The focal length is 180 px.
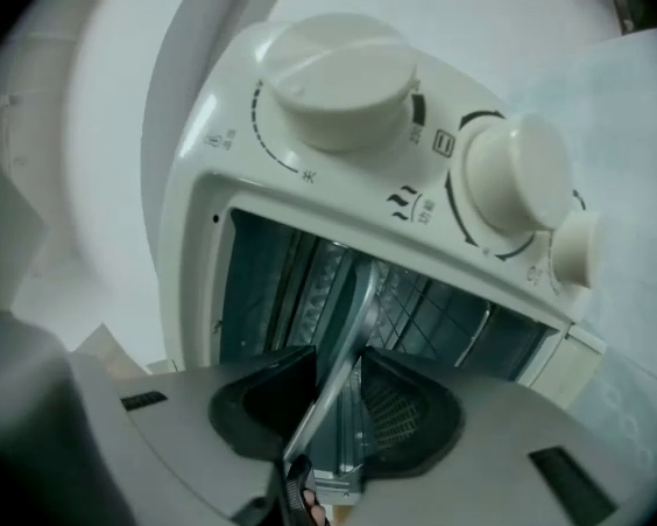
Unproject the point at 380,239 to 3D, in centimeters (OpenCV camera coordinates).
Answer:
(1.6, -0.7, 5.3)

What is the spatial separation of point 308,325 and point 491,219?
33.8 cm

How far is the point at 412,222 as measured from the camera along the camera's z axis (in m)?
0.05

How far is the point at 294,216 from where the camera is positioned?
2.14 inches

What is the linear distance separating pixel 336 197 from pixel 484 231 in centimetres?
4.9

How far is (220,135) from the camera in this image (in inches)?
1.76

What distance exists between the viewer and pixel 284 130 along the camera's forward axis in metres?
0.04

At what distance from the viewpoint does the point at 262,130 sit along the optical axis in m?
0.04

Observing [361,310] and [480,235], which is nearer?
[480,235]

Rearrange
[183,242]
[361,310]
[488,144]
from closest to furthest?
1. [488,144]
2. [183,242]
3. [361,310]

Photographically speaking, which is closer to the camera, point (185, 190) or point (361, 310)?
point (185, 190)

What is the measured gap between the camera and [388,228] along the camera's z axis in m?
0.05

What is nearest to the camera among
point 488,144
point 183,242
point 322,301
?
point 488,144

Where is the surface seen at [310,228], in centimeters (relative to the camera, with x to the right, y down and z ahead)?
(-0.6, -1.1, 5.5)

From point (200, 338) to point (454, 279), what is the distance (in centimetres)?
11.3

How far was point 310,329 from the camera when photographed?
1.111 feet

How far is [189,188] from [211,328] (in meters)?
0.06

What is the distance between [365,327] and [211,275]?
74mm

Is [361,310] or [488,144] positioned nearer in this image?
[488,144]

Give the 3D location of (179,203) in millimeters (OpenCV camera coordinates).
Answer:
(-53, -21, 51)

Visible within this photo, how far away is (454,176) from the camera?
0.136ft

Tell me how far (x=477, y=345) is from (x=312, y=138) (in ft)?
0.72

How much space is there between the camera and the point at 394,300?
0.992 ft
